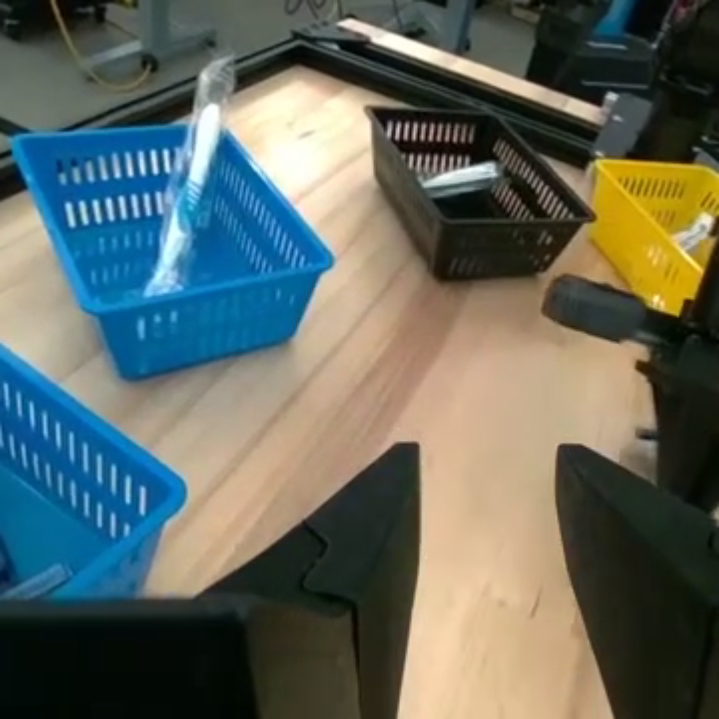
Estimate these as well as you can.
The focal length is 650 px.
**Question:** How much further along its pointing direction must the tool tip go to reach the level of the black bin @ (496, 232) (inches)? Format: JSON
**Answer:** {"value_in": 12.0}

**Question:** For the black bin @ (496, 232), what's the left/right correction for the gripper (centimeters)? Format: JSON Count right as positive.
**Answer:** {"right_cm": 2.8}

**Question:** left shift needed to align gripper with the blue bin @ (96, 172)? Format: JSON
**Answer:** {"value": true}

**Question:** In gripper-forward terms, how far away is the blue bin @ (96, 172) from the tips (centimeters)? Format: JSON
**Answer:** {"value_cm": 27.4}

